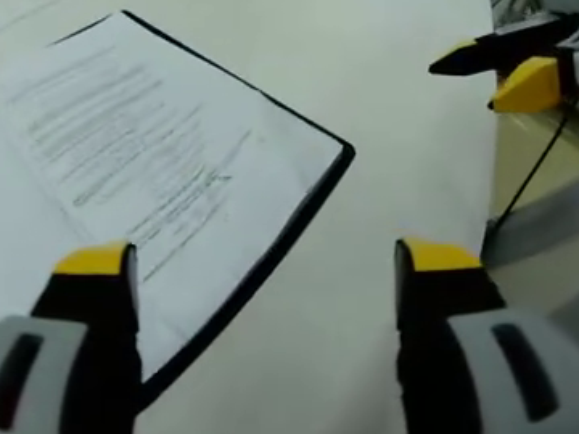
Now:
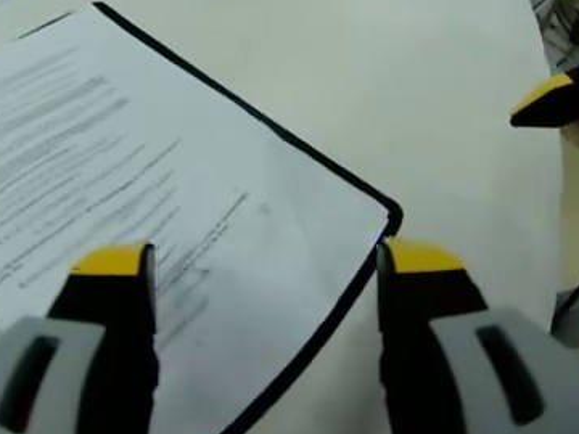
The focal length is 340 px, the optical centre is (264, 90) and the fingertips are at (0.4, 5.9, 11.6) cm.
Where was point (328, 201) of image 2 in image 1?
[302, 139]
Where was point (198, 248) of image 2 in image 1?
[220, 166]
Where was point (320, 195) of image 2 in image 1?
[297, 135]
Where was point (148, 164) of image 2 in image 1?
[183, 119]
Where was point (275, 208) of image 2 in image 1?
[268, 140]
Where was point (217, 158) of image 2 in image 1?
[229, 113]
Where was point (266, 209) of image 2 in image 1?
[263, 140]
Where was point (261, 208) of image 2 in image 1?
[260, 139]
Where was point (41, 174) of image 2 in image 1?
[106, 131]
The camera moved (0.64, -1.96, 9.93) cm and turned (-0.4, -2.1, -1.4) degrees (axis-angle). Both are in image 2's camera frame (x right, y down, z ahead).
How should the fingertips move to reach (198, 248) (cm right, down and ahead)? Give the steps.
Same point in image 1: (220, 166)
Lens distortion: too large to triangulate
Depth ≈ 14.2 cm
Right of the camera ≈ -3.0 cm
Down from the camera ≈ 7.3 cm
From the fingertips = (right, down, depth) - fingertips = (-3.0, 7.3, 14.2) - (0.4, 5.9, 11.6) = (-3.4, 1.4, 2.6) cm
Between the fingers? no
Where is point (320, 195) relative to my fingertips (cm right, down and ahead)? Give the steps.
Same point in image 1: (297, 135)
Lens distortion: small
With the camera's turn undone = (297, 135) rotated by (0.4, 2.1, 1.4) degrees = (309, 134)
Parallax in y = 134 - 195 = -61 px
Pixels from centre = 134 - 90 = 44 px
Depth = (focal length × move down - pixels from centre × move ahead) / parallax = (340 × (-1.96) - 44 × 9.93) / (-61) = (-666.4 - 436.92) / (-61) = -1103.32 / (-61) = 18.1 cm
Right of the camera ≈ 3.1 cm
Down from the camera ≈ 5.8 cm
From the fingertips = (right, down, depth) - fingertips = (3.1, 5.8, 18.1) - (0.4, 5.9, 11.6) = (2.7, -0.1, 6.5) cm
Between the fingers? no
